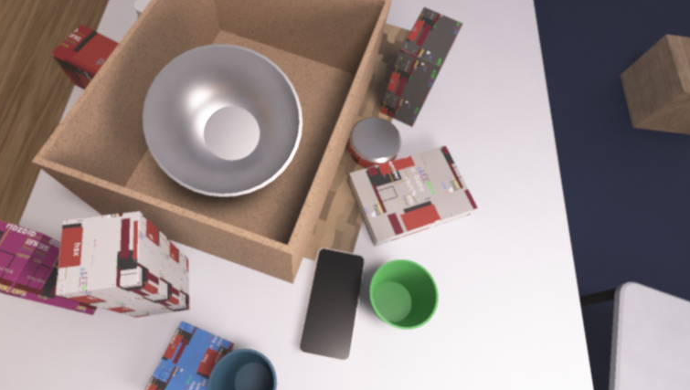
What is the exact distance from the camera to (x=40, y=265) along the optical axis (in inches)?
15.72

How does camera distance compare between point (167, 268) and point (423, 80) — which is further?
point (423, 80)

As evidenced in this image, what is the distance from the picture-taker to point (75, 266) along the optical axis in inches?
14.30

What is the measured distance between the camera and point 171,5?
565 mm

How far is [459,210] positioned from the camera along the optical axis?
616 mm

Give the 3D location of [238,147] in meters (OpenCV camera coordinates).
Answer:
(-0.145, -0.065, 0.542)

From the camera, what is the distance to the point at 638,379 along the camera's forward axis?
3.080 ft

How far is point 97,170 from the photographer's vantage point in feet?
1.715

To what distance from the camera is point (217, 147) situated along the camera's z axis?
1.763 feet

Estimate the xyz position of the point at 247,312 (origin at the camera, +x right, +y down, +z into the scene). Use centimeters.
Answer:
(-13.6, 16.5, 54.9)

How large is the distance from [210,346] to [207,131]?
0.282 metres

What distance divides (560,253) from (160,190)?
2.078ft

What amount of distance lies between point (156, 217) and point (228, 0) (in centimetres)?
40.4

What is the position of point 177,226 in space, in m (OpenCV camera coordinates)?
(-0.202, 0.038, 0.474)

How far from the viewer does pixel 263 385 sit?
511mm

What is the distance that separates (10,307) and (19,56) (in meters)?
0.552

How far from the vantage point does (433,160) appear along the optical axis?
0.646 meters

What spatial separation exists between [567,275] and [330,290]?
37.1 cm

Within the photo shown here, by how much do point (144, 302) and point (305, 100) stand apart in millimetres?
411

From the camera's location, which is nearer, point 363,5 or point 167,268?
point 167,268
